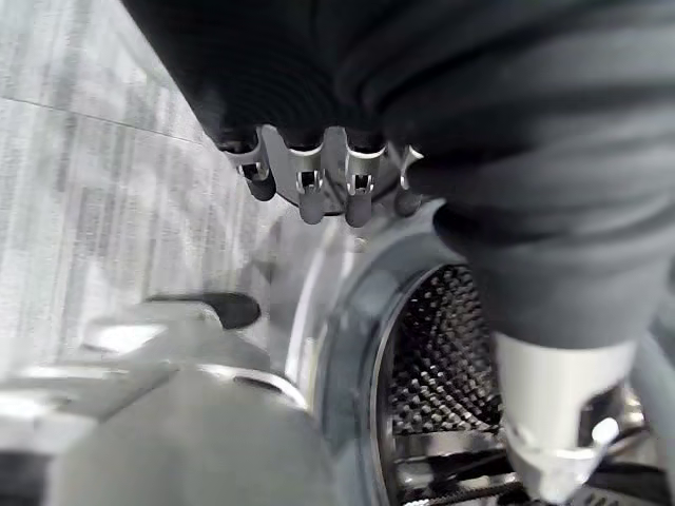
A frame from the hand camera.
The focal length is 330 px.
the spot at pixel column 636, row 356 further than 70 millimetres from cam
Yes
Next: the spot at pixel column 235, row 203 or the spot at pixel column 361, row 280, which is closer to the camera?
The spot at pixel column 361, row 280
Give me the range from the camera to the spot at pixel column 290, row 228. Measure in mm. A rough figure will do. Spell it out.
Five hundred eighty-five millimetres
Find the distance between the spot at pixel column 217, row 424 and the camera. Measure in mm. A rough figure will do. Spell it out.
One hundred sixty millimetres
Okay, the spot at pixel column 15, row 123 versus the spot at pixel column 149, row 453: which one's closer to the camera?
The spot at pixel column 149, row 453
